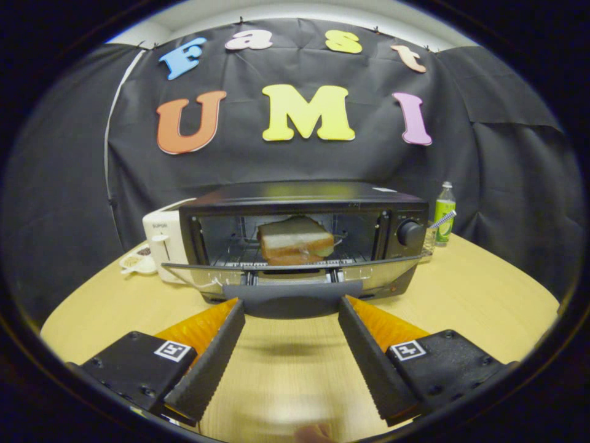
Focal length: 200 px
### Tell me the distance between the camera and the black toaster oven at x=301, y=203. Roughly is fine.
9 in

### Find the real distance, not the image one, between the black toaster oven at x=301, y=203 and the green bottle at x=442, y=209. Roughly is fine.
18 in

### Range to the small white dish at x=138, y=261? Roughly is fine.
14 in

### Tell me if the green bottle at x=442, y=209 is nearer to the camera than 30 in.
yes

